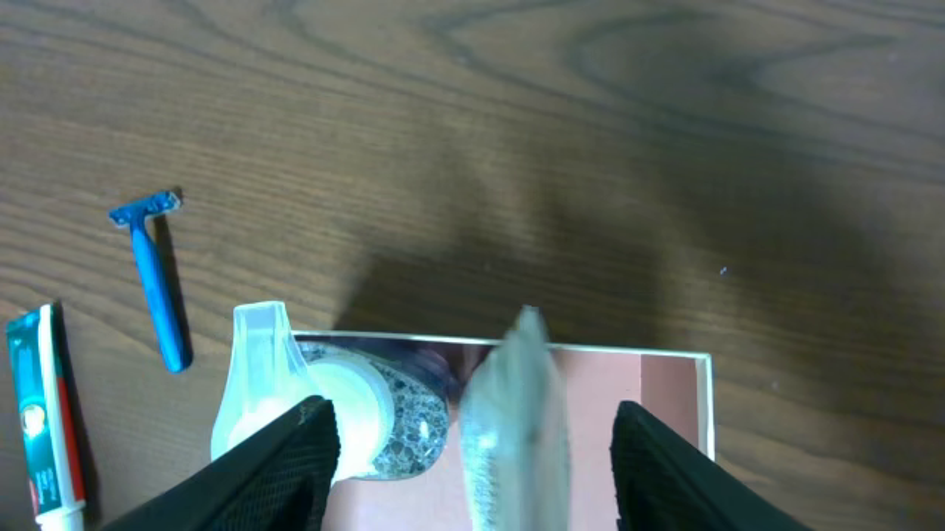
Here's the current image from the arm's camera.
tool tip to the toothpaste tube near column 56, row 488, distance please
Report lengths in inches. 12.2 in away.
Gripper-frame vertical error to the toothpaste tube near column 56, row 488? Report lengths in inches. Move 6.3 in down.
